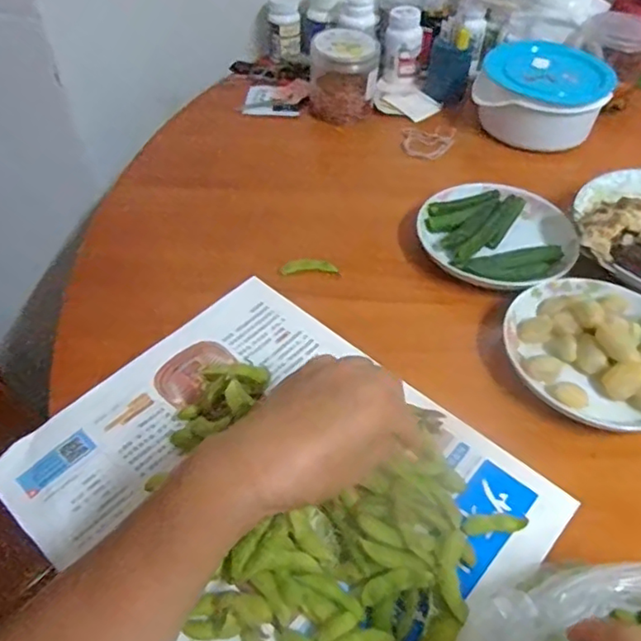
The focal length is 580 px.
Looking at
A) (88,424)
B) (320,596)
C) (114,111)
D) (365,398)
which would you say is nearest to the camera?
(365,398)

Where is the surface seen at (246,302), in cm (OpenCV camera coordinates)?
(-6.8, -1.6, 53.7)

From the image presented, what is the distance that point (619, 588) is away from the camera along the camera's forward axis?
0.329 meters

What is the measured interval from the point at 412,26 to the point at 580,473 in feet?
2.074

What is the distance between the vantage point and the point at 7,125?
825 millimetres

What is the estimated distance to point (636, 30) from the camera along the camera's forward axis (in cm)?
74.7

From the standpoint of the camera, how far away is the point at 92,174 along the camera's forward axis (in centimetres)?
96.2

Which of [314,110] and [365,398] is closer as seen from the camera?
[365,398]

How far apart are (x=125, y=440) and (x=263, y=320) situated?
6.11 inches

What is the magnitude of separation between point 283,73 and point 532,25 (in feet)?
1.160

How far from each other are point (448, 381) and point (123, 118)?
0.698m

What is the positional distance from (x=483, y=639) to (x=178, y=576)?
171 millimetres

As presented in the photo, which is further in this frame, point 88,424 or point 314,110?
point 314,110

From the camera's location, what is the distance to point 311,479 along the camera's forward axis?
12.41 inches

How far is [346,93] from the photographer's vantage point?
0.762m

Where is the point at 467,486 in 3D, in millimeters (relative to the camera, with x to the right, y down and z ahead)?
(106, 120, 421)

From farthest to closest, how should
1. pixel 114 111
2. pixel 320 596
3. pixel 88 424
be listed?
pixel 114 111, pixel 88 424, pixel 320 596

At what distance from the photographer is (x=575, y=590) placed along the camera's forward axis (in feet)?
1.075

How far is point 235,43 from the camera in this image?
0.929 meters

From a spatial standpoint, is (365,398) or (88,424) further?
(88,424)

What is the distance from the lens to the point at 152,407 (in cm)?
46.6

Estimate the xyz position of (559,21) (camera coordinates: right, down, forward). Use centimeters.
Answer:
(32.6, -40.7, 79.6)

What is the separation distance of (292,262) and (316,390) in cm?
26.4
